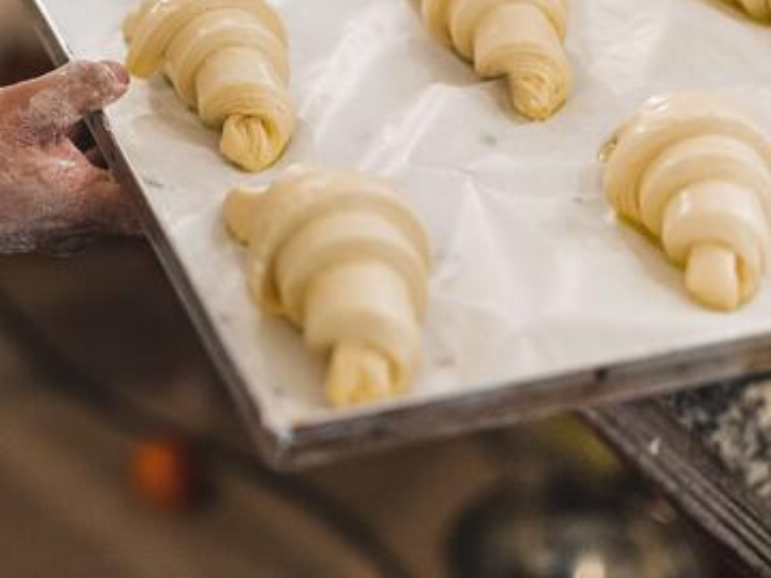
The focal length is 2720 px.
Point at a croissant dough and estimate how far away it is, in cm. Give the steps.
Location: (339, 272)
Endpoints: (281, 174), (405, 386)
Apparent size = sqrt((405 - 281)**2 + (386 - 174)**2) = 246 px
Physical size ~ 12.0 cm
Depth = focal length * physical size / apparent size = 2720 * 12.0 / 246 = 132.7 cm
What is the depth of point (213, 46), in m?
1.50
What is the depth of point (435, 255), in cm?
138.9
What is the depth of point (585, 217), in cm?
142.0
